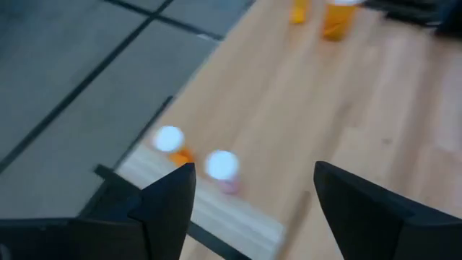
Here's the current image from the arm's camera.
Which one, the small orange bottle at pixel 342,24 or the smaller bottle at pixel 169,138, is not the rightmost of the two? the smaller bottle
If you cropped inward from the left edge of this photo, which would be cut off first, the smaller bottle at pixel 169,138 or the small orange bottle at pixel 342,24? the smaller bottle
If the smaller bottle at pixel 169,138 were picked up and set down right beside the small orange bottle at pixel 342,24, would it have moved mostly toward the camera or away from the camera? away from the camera
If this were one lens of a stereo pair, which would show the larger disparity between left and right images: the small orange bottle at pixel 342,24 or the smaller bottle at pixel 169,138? the smaller bottle
